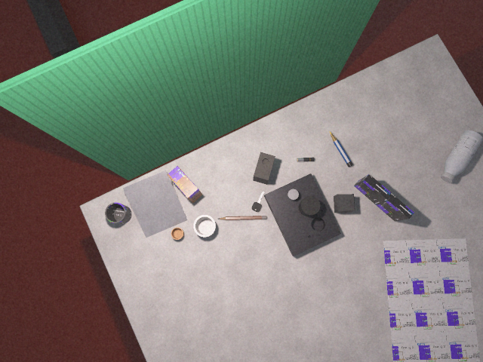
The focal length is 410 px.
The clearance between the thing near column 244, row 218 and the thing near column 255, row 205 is 1.0 cm.
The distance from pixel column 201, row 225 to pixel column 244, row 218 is 11.4 cm.
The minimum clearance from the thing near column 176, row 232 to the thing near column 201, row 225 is 3.0 cm.
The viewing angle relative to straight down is 9°.
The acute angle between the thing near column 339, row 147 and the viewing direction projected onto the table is 27°.
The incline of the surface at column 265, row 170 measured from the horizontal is 0°.
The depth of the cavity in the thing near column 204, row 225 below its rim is 4.3 cm.
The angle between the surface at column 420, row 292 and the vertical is 90°.
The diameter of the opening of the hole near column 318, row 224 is 3.5 cm.
